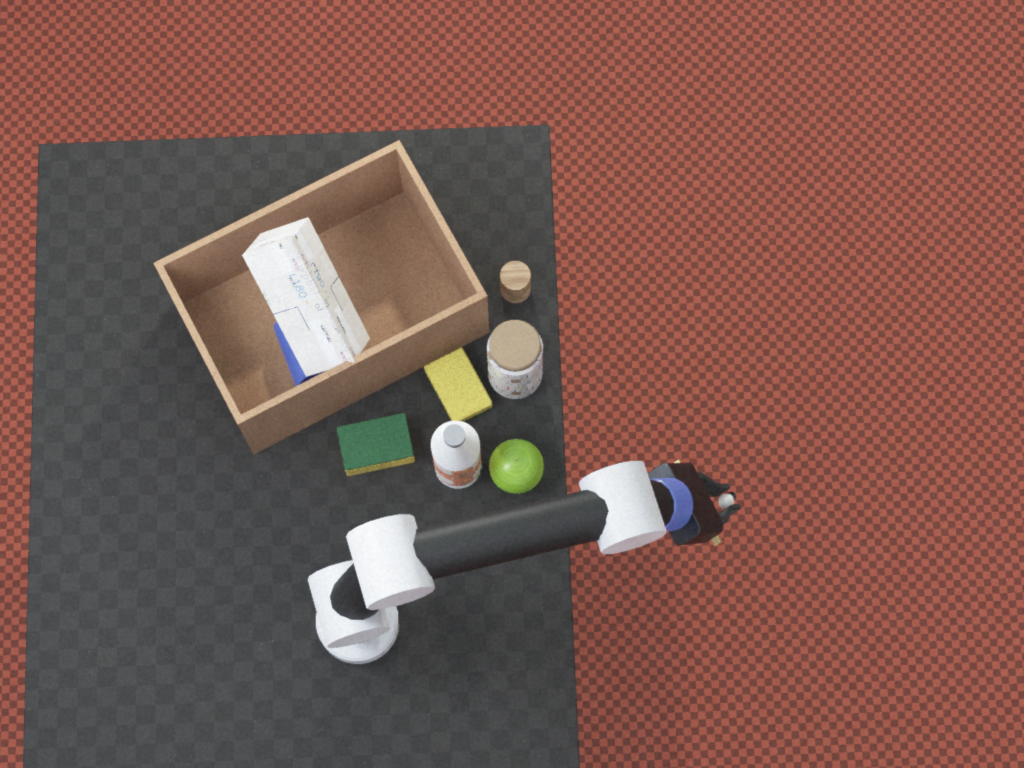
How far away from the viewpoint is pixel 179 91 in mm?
4006

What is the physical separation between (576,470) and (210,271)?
1.083 meters

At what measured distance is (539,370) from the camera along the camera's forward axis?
286.1cm

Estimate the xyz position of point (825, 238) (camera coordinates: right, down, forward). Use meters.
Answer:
(0.598, -0.278, 3.917)

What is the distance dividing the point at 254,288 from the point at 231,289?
33mm

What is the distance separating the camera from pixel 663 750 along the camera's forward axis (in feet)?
11.997

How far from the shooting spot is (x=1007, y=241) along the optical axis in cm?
391.3

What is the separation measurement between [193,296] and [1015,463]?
1.641 metres

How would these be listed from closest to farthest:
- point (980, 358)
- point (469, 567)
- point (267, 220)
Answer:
point (469, 567) → point (267, 220) → point (980, 358)

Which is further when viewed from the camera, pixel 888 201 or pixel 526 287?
pixel 888 201

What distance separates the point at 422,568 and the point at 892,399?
5.190 feet

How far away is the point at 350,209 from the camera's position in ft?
9.762

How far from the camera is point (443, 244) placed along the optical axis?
2884mm

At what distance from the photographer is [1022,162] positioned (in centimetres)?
395.6

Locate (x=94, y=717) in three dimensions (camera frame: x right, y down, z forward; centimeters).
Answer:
(-57.3, 45.8, 281.6)

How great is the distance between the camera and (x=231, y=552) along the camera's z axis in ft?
9.439

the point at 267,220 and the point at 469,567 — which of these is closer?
the point at 469,567

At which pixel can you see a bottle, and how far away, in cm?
(456, 454), 276.2 cm

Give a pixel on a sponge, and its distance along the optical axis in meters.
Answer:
(375, 444), 2.877 meters
